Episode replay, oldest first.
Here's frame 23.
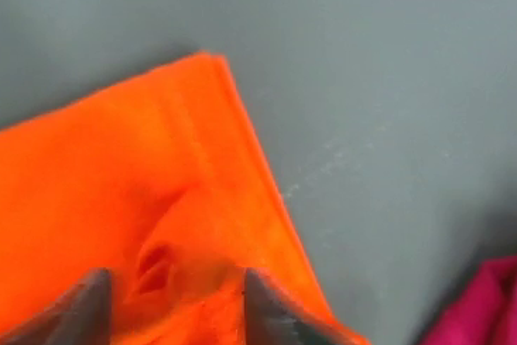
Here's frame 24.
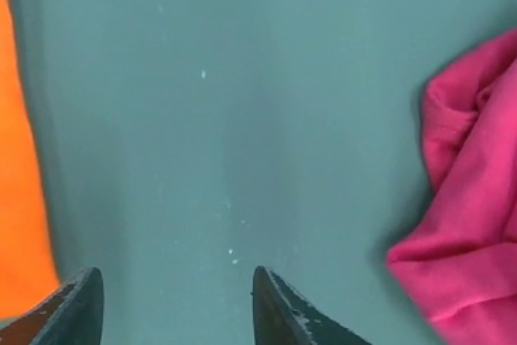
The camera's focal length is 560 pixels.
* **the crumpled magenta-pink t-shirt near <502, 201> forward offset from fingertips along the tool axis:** 80 mm
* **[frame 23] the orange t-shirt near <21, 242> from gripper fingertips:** 54 mm
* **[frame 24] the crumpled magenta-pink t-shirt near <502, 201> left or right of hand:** right
